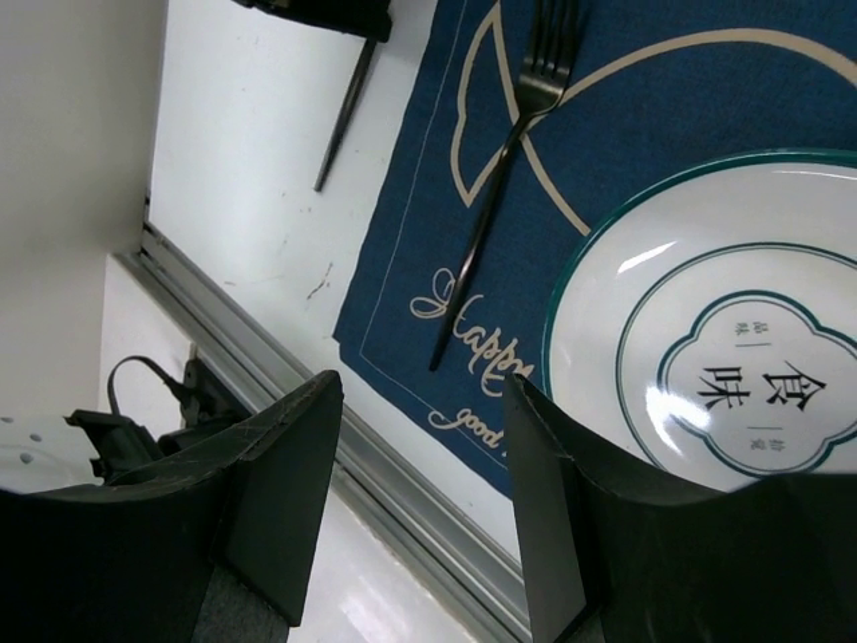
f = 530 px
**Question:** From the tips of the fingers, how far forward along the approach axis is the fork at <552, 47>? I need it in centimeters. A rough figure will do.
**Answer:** 18

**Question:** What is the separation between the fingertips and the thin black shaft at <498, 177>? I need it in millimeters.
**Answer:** 160

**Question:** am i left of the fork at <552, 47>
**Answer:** Yep

